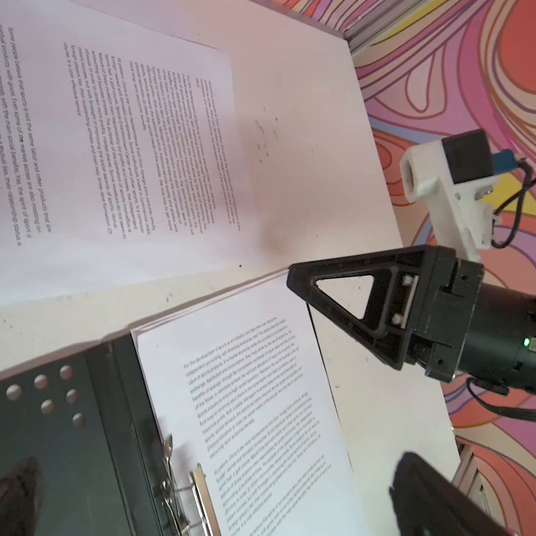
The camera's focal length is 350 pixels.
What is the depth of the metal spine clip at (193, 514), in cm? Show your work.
Physical span ≈ 3.3 cm
Endpoints: (171, 521), (214, 509)
Apparent span = √((214 − 171)² + (521 − 509)²) = 45 px
Distance from the camera = focal length × physical span ÷ apparent span = 350 × 3.3 ÷ 45 = 25.7 cm
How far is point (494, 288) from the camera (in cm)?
22.9
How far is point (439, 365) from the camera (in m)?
0.207
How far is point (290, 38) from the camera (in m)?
0.492
